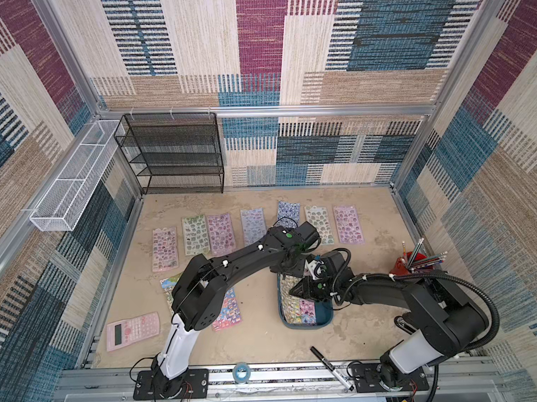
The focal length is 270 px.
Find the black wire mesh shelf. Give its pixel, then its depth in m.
(167, 152), 1.120 m
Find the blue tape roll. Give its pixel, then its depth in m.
(241, 372), 0.779 m
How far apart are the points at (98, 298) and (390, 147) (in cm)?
126.3
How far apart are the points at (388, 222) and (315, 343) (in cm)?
58.9
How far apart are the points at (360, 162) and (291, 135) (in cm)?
34.8
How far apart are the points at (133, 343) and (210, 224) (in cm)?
48.8
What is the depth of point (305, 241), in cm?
72.0
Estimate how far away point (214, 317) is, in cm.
53.5
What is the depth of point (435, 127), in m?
1.000
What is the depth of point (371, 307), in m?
0.883
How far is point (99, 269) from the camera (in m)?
0.960
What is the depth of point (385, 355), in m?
0.667
